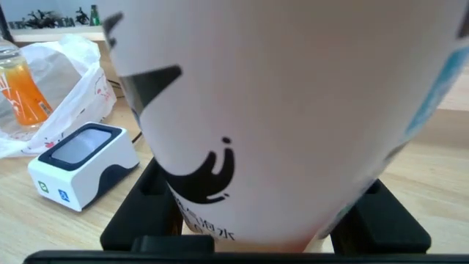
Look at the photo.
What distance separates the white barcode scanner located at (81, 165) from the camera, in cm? 30.3 cm
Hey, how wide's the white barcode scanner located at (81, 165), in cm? 14.1 cm
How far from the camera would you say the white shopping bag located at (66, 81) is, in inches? 23.4 in
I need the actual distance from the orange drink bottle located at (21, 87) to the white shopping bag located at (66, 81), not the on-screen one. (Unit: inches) 4.3 in
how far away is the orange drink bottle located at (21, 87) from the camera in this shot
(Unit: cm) 49.3 cm
